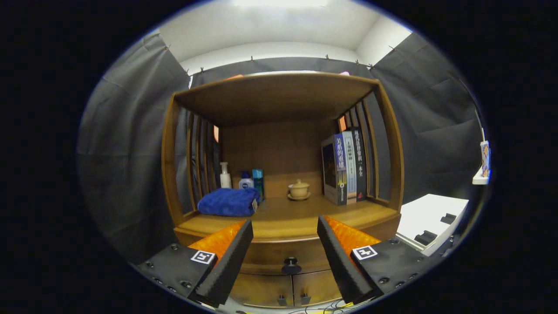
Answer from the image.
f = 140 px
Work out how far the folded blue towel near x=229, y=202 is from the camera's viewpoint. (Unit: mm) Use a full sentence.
The distance between the camera and the folded blue towel near x=229, y=202 comes out to 371 mm.
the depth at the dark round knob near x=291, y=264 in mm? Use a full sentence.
From where the picture was taken, the dark round knob near x=291, y=264 is about 230 mm away.
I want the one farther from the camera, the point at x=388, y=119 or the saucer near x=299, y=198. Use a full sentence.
Between the point at x=388, y=119 and the saucer near x=299, y=198, the greater distance from the camera belongs to the saucer near x=299, y=198.
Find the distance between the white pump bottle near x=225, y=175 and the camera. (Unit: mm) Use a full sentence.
Along the camera's viewing axis, the white pump bottle near x=225, y=175 is 563 mm out.
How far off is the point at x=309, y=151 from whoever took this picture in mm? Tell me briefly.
The depth of the point at x=309, y=151 is 624 mm.
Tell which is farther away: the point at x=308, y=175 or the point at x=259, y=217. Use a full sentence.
Between the point at x=308, y=175 and the point at x=259, y=217, the one lying at greater depth is the point at x=308, y=175.
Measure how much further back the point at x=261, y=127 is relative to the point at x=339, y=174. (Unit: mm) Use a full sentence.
Behind the point at x=339, y=174, at a greater camera distance, sits the point at x=261, y=127, by 223 mm.
